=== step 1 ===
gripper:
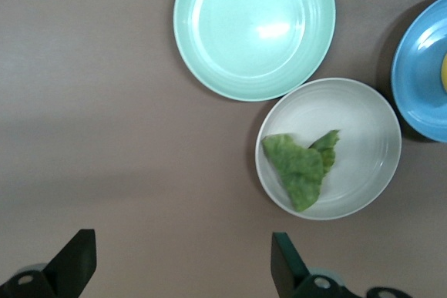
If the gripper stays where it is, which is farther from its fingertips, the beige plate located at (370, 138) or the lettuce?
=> beige plate
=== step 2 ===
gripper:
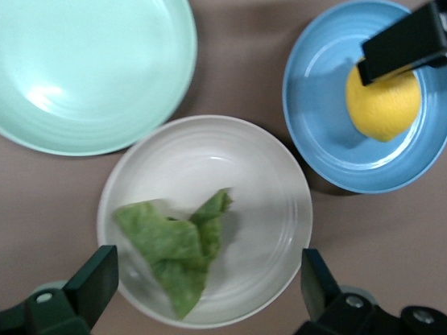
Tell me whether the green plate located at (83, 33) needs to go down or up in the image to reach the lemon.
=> down
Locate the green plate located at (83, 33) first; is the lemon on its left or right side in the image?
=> right
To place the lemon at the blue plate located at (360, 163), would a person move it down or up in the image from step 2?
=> down
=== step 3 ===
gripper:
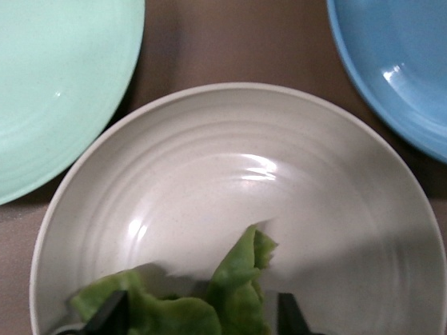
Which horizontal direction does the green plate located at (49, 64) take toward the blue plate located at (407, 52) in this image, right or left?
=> right
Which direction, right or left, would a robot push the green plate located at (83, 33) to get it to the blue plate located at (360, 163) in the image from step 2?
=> right
